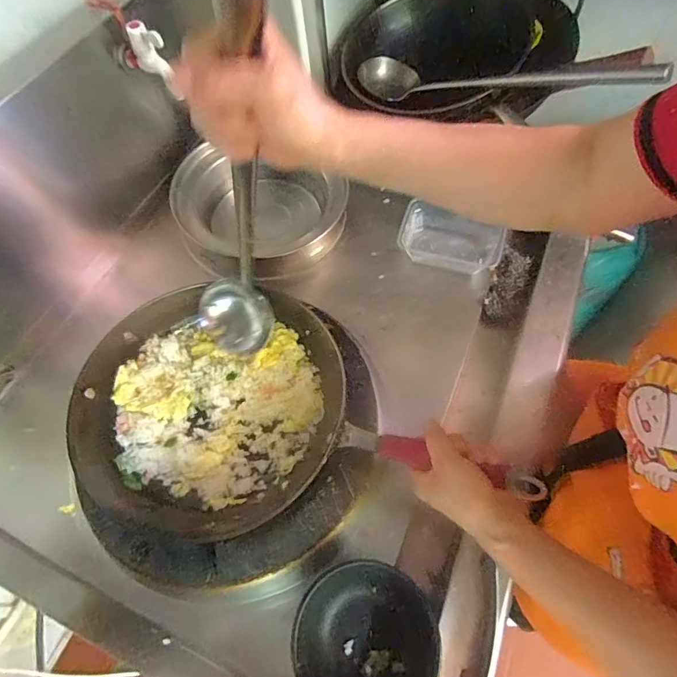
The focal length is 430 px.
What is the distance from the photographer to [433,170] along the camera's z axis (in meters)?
0.329

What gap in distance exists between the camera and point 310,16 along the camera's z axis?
0.797 metres

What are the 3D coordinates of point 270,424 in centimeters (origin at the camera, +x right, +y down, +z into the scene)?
(-9.1, 11.5, 57.7)

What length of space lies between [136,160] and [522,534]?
0.832m

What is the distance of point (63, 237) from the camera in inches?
27.54

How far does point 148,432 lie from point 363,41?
2.594ft

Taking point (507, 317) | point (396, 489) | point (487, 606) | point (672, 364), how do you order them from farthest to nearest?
1. point (507, 317)
2. point (396, 489)
3. point (487, 606)
4. point (672, 364)

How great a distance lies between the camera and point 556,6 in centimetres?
76.9

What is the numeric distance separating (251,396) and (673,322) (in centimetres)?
46.6

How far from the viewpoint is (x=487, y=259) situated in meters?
0.723

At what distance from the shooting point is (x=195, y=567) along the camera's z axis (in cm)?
47.6

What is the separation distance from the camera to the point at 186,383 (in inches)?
23.22

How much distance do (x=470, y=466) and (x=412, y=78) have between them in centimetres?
72.6

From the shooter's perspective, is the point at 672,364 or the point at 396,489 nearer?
the point at 672,364

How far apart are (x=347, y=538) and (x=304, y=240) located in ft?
1.513

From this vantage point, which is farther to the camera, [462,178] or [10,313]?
[10,313]

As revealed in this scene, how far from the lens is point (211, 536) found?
481mm

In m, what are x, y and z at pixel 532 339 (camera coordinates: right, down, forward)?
(0.293, 0.002, 0.657)

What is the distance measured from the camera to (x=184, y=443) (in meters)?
0.554

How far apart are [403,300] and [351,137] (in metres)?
0.462

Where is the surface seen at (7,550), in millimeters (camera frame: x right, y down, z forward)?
(-419, 269, 544)

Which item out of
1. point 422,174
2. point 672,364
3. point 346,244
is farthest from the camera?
point 346,244

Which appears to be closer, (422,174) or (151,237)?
(422,174)
